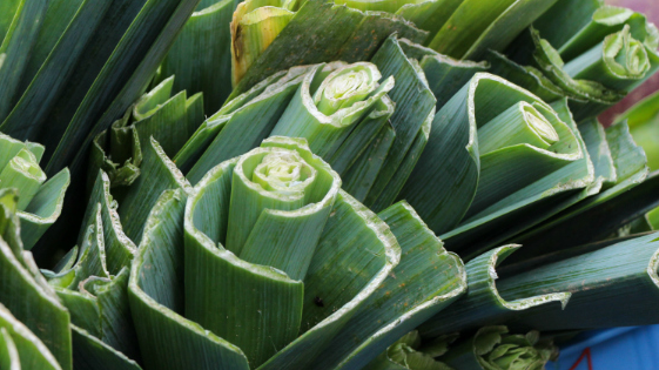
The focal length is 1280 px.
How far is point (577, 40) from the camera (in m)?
0.75
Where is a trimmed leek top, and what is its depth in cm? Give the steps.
Location: (257, 243)
Edge pixels: (232, 342), (283, 140)
Size in pixels = √((283 − 232)² + (342 − 140)²) = 208 px
True size ≈ 8.9 cm
Depth = focal length × true size ÷ size in pixels = 1280 × 8.9 ÷ 208 = 54.8 cm
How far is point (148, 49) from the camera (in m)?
0.63
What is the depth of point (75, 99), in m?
0.65
